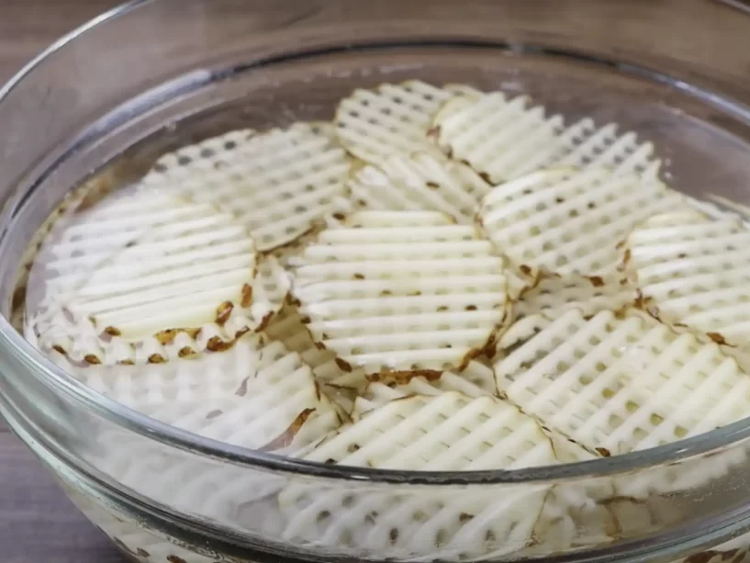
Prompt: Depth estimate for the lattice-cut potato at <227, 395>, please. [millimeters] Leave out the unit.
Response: 363

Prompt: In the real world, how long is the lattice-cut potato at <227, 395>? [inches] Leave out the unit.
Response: 2.6

